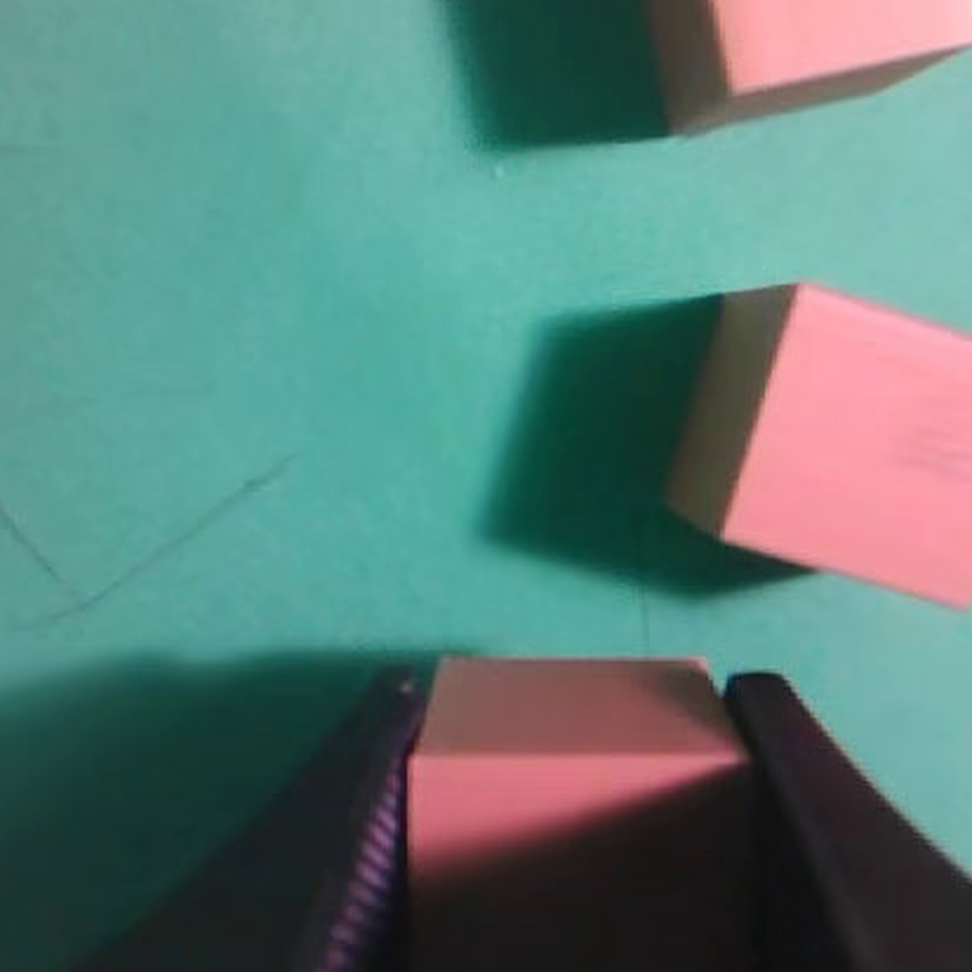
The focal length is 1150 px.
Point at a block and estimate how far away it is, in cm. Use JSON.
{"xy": [853, 431], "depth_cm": 12.7}
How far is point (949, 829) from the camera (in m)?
0.162
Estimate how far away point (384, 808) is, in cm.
9.5
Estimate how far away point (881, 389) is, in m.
0.127
